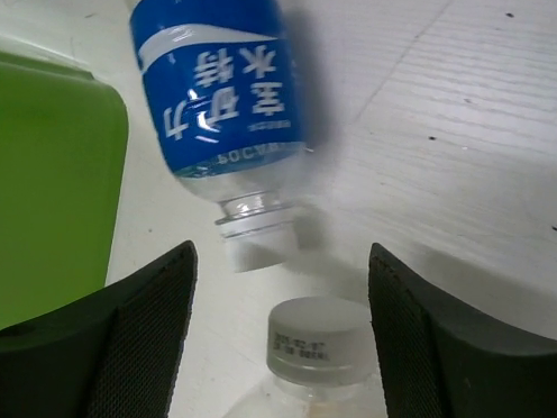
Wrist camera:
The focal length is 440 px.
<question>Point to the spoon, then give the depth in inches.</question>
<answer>no spoon in this image</answer>
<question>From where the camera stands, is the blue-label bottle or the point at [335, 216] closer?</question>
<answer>the blue-label bottle</answer>
